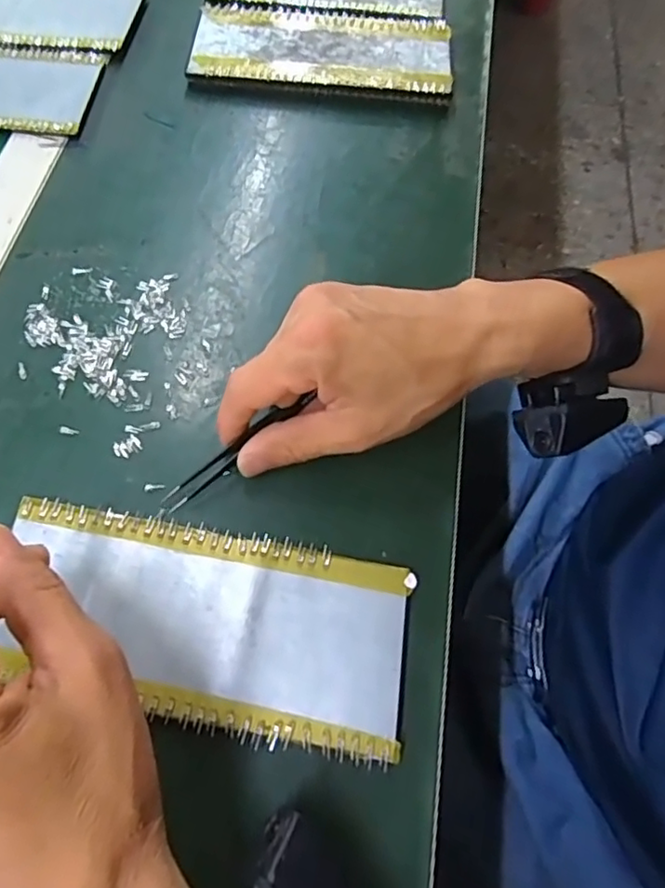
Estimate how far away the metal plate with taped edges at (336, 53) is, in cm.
47.2
